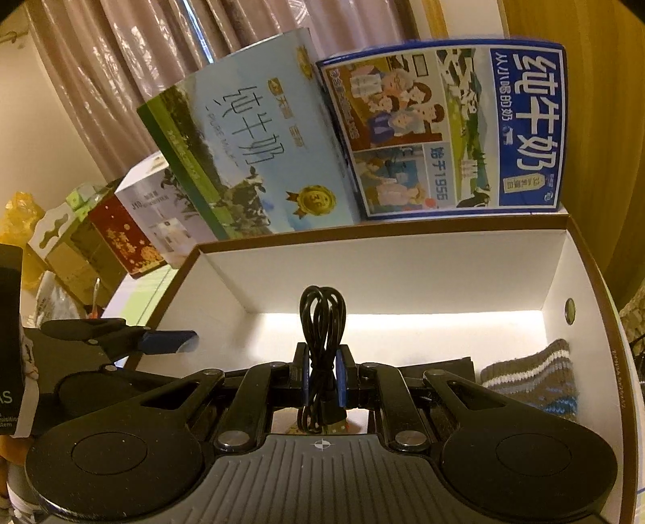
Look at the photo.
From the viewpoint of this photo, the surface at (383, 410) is 69 millimetres away.
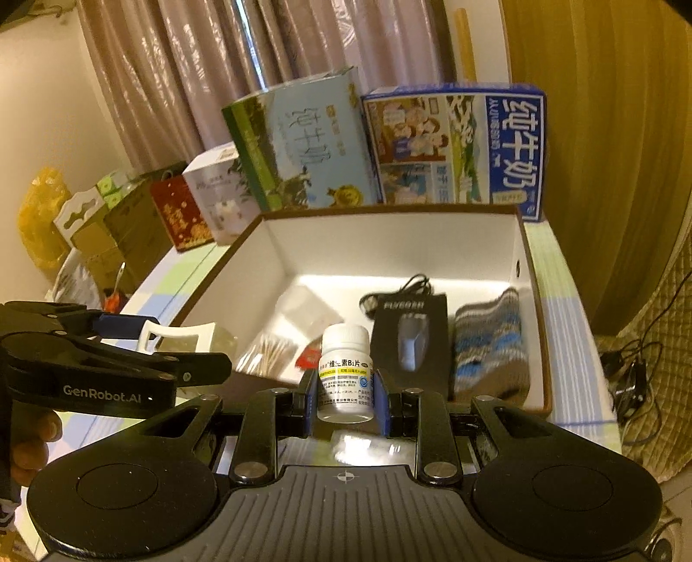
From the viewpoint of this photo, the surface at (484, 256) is 377 millimetres away.
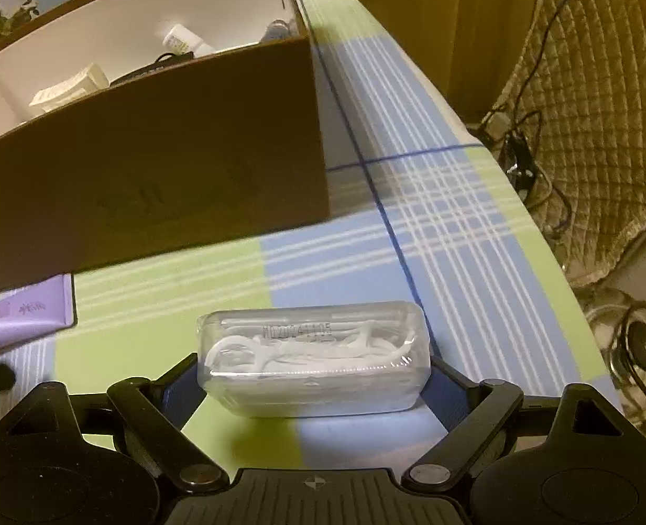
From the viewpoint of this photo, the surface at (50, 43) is 285 millimetres away.
